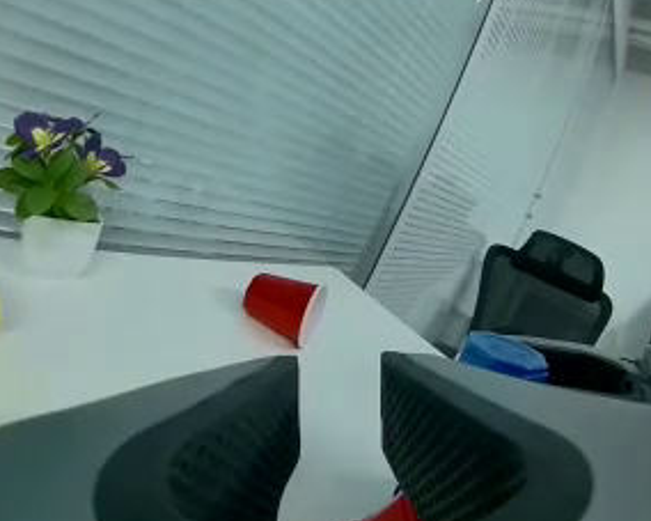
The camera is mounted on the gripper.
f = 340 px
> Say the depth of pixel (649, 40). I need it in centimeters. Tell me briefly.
In this image, the depth of pixel (649, 40) is roughly 148.0 centimeters.
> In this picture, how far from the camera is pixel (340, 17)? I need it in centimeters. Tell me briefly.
The range from the camera to pixel (340, 17) is 40.9 centimeters.
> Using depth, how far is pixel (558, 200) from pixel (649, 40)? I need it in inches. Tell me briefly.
A string stretched from pixel (558, 200) to pixel (649, 40) would measure 54.9 inches.
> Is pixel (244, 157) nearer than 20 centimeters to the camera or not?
Nope
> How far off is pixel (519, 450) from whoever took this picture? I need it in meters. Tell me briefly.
From the viewpoint of this photo, pixel (519, 450) is 0.059 meters away.
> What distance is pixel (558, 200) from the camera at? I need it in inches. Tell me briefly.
Pixel (558, 200) lies at roughly 73.2 inches from the camera.
